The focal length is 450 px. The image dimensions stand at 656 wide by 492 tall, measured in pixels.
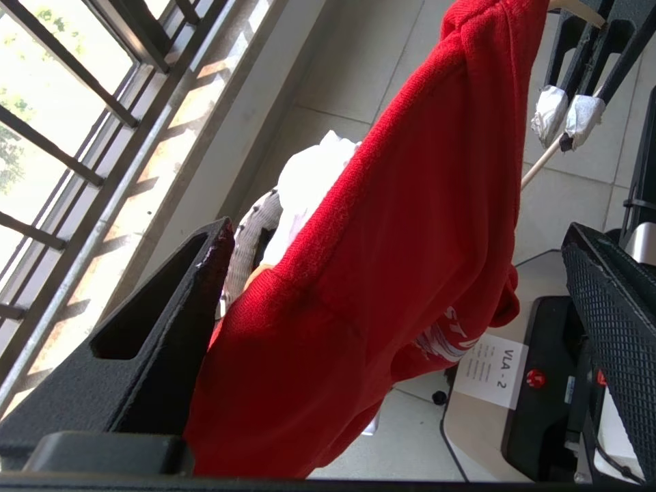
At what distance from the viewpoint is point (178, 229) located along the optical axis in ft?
3.076

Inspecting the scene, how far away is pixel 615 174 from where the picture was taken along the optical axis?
99.5 centimetres

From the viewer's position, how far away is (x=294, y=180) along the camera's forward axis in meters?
0.726

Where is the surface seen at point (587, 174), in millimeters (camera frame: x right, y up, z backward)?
(613, 169, -1008)

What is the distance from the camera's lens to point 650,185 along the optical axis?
1.665 feet

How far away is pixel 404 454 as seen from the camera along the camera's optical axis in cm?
88.6

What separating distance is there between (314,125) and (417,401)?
734mm

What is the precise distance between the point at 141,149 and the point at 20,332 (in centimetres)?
37.7

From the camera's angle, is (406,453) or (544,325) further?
(406,453)

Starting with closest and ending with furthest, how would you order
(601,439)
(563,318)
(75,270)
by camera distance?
1. (601,439)
2. (563,318)
3. (75,270)

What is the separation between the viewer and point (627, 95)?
105.8cm

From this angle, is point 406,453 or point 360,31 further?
point 360,31

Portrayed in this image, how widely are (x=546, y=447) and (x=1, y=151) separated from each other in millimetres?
924

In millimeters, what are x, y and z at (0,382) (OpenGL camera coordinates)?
(-531, -222, -754)

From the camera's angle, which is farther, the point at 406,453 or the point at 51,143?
the point at 406,453

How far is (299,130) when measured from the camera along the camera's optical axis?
3.907 ft

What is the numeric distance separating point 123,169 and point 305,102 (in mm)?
540

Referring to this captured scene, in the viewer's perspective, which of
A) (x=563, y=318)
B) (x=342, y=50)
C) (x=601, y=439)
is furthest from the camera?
(x=342, y=50)

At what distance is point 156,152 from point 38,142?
22.5 cm

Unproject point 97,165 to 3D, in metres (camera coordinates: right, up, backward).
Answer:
(-0.420, 0.147, -0.844)

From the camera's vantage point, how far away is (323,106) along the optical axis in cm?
120.3

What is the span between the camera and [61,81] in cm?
75.3

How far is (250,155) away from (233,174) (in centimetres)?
7.7
